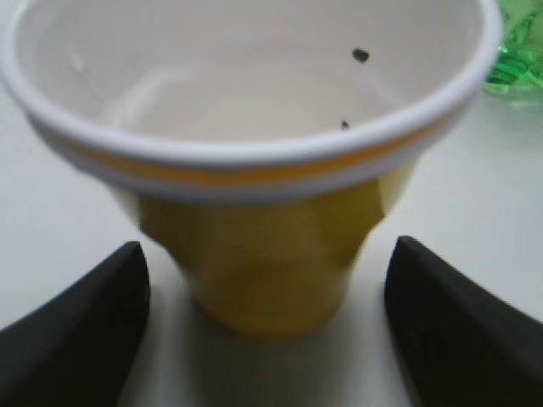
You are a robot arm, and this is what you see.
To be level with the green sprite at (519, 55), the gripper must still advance 8 centimeters.
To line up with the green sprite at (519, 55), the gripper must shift right.
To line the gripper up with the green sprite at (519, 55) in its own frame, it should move 11 centimeters right and 5 centimeters up.
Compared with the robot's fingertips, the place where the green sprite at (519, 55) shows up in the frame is higher.
